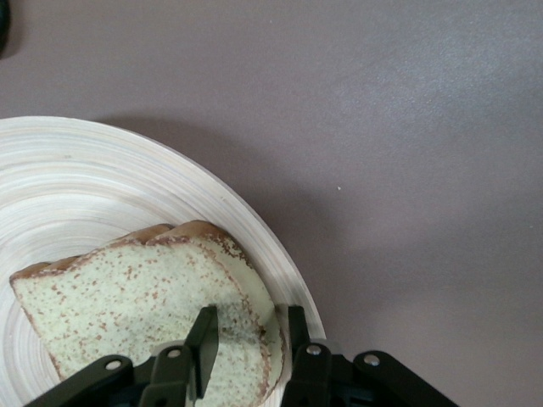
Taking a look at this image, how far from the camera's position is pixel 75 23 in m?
0.190

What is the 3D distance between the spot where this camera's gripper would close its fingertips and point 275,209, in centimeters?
6.4

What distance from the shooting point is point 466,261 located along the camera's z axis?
18.1 centimetres

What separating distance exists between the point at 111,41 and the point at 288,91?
10.8cm

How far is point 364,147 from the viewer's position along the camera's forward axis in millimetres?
179

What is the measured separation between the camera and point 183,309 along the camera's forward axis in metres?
0.157

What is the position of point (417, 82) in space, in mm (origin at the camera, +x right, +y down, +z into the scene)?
(75, -64, 172)

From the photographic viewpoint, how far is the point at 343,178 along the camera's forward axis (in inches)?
7.20

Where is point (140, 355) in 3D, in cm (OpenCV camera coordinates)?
(-6.7, 7.6, 16.4)

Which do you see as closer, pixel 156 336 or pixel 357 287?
pixel 156 336

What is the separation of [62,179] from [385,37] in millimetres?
185

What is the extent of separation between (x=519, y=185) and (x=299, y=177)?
0.383 feet

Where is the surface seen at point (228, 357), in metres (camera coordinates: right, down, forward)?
(-0.022, 0.074, 0.158)

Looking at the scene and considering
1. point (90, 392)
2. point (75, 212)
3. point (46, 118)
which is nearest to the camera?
point (90, 392)

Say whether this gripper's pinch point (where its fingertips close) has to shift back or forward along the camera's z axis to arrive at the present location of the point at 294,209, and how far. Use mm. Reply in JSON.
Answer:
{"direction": "forward", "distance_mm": 25}

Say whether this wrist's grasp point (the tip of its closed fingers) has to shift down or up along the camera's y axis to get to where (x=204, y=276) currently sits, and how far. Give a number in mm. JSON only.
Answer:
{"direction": "up", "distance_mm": 26}

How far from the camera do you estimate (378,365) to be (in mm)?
105

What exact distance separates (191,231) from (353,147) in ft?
0.318

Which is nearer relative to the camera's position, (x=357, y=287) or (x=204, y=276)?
(x=204, y=276)

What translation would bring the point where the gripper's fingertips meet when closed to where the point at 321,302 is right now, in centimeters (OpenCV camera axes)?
(3.9, -0.2, 3.0)

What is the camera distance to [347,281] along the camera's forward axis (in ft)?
0.625

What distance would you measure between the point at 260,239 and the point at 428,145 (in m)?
0.103

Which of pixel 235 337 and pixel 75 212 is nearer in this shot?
pixel 235 337

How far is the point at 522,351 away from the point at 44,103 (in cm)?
31.6

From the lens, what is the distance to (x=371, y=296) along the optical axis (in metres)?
0.190

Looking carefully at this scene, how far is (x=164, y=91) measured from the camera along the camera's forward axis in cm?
18.9

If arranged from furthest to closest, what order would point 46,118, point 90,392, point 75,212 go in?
1. point 75,212
2. point 46,118
3. point 90,392
